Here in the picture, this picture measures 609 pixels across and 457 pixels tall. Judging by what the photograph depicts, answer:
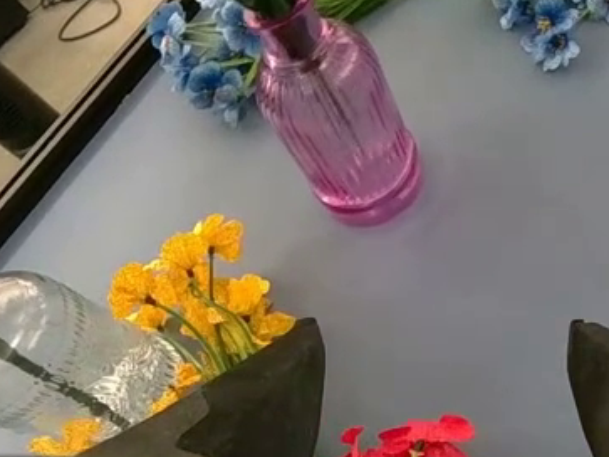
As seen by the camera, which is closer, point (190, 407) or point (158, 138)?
point (190, 407)

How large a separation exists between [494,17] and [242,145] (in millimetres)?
189

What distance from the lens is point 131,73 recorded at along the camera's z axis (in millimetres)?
458

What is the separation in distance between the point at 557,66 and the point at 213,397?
0.302 m

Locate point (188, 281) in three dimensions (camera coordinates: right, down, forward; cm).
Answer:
(-5.6, 2.7, 28.3)

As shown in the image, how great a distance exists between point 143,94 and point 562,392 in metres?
0.372

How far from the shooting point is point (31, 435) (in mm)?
250

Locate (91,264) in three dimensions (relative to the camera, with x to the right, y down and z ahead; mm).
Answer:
(-135, 24, 378)

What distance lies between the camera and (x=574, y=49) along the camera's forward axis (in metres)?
0.295

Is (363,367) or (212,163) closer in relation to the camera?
(363,367)

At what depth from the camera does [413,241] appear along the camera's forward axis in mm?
291

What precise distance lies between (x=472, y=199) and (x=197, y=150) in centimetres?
19.8

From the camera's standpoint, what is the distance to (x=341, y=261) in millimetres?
303

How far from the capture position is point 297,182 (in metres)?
0.345

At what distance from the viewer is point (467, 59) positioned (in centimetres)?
34.1

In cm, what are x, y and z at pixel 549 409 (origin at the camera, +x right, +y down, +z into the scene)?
(10.7, 7.9, 22.2)

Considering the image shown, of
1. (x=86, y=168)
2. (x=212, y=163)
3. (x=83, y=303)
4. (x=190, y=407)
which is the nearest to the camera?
(x=190, y=407)

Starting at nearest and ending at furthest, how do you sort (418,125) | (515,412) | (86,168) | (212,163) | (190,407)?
(190,407)
(515,412)
(418,125)
(212,163)
(86,168)

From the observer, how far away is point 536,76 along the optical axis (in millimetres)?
313

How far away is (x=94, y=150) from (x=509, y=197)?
12.18 inches

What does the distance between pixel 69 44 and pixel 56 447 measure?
7.759 feet

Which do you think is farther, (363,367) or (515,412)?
(363,367)

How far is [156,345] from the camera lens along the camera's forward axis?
275mm
